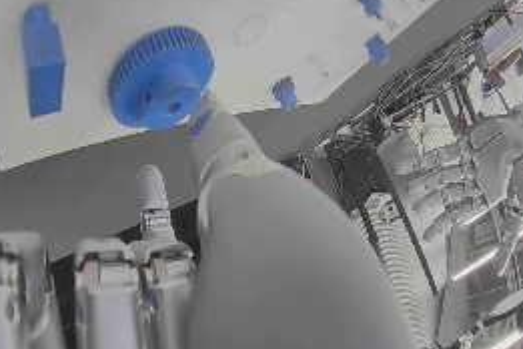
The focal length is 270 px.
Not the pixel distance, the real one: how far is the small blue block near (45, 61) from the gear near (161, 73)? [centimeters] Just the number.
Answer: 6.5
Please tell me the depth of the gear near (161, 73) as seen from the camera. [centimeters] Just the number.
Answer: 12.5
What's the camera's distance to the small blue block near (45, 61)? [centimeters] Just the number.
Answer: 6.7
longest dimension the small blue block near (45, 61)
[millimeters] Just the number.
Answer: 32
